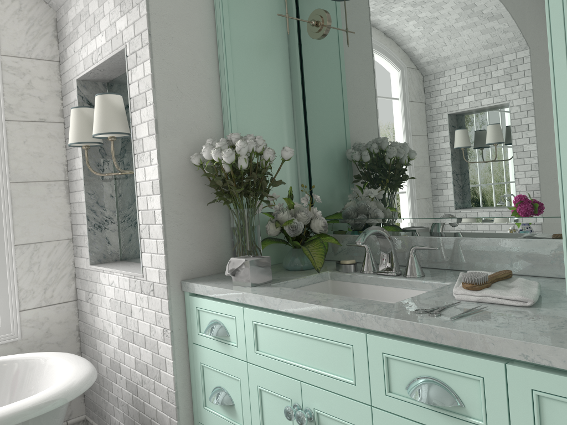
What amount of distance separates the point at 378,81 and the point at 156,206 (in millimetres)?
1145

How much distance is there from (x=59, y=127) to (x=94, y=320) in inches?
47.6

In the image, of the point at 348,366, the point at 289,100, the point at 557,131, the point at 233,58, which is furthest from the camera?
the point at 289,100

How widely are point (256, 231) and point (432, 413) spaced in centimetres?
108

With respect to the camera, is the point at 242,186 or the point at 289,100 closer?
the point at 242,186

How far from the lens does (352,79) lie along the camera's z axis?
2331mm

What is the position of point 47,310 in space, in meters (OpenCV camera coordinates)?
(-1.42, 0.71, 2.96)

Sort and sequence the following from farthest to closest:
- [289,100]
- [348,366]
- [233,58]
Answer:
[289,100]
[233,58]
[348,366]

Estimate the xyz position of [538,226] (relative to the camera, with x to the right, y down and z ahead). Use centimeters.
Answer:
(89, 12, 172)

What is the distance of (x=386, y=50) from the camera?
2175 millimetres

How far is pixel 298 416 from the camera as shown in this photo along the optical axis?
1.59 metres

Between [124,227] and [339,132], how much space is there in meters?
1.41

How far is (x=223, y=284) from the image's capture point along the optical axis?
6.73 ft

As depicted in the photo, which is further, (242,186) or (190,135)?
(190,135)

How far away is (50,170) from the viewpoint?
301cm

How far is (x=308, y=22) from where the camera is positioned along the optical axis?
242cm

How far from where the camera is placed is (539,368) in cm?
108

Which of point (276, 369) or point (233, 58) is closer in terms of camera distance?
point (276, 369)

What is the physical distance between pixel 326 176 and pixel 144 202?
898 millimetres

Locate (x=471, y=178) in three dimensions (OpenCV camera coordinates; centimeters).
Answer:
(73, -5, 191)

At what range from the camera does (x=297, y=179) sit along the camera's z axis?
2.63 meters

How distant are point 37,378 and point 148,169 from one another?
124 centimetres

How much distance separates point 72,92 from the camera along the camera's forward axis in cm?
293
